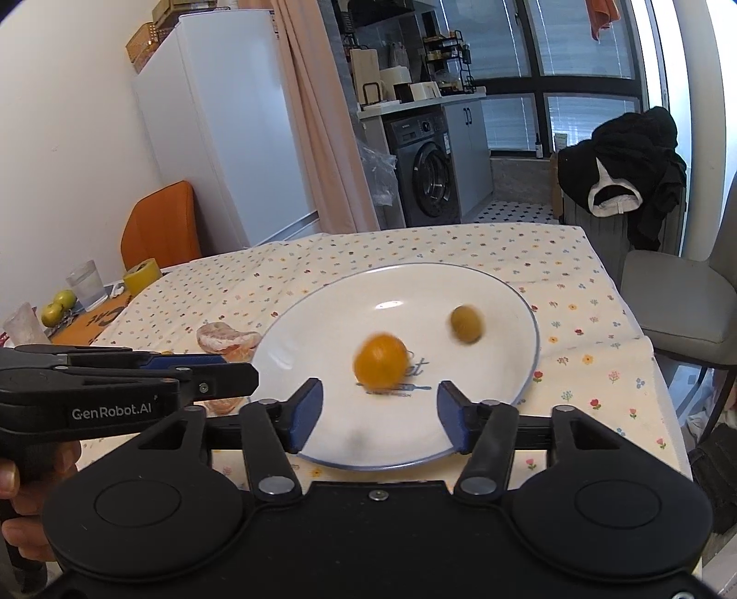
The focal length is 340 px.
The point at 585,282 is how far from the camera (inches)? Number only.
11.5
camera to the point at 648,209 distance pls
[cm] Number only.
74.2
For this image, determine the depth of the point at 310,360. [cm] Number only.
27.8
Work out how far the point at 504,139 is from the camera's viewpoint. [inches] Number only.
94.9
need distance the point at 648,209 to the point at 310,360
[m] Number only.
1.012
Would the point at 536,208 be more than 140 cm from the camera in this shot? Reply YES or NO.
YES
